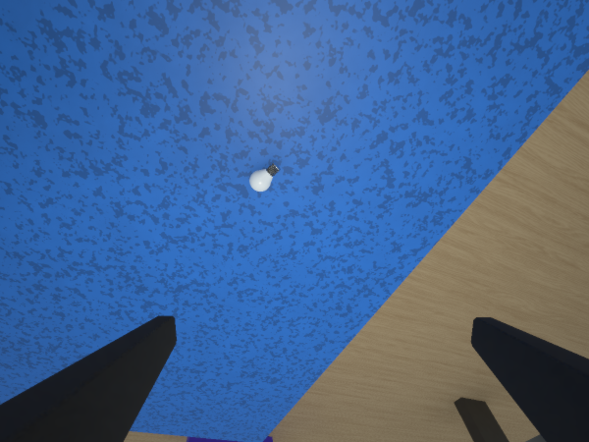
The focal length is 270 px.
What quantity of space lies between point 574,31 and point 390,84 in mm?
180

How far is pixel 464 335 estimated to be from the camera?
2140mm

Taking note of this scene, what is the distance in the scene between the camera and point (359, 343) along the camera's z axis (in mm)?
2097

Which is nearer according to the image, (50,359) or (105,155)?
(105,155)

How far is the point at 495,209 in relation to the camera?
1508 millimetres

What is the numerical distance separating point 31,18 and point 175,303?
0.362m

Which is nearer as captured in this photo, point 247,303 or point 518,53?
point 518,53

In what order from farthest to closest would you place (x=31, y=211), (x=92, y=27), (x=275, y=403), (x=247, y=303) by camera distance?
(x=275, y=403), (x=247, y=303), (x=31, y=211), (x=92, y=27)

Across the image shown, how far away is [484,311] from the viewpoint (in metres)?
1.995

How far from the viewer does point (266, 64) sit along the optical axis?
263mm

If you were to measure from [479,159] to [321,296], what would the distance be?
0.288 meters

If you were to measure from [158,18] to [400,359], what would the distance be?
2600 mm

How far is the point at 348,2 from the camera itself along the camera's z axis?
0.793ft

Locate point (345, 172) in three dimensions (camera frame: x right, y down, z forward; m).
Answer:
(0.060, -0.058, 0.329)

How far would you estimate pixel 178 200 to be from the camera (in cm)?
33.4

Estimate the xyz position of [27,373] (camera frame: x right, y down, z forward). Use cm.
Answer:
(-48.7, 27.9, 49.9)

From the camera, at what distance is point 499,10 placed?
0.253 metres
